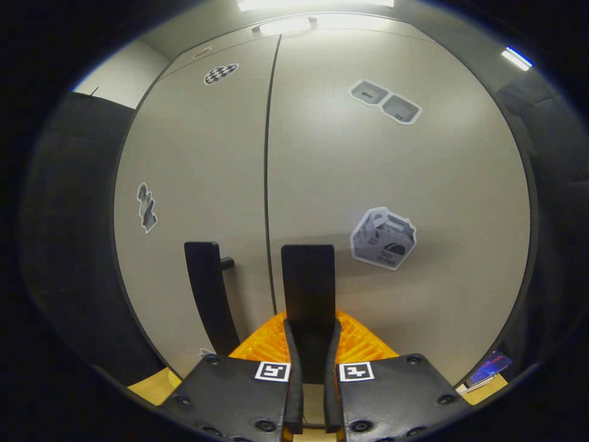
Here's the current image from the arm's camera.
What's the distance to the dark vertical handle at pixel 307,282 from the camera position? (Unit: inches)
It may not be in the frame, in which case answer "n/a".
4
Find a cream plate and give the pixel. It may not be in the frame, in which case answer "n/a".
n/a
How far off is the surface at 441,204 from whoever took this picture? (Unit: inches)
5
